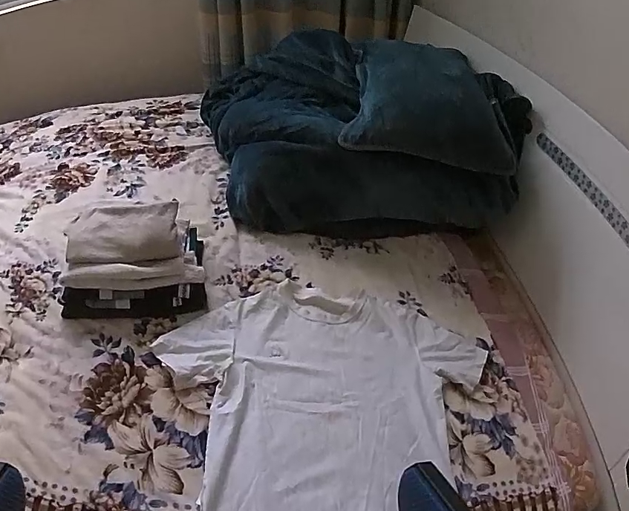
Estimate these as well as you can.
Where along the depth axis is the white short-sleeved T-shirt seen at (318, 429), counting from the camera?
The distance from the camera to the white short-sleeved T-shirt seen at (318, 429) is 69cm.
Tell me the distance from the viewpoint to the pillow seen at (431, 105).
The pillow seen at (431, 105) lies at roughly 87cm from the camera.
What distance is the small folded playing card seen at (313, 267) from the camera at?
I don't see a small folded playing card.
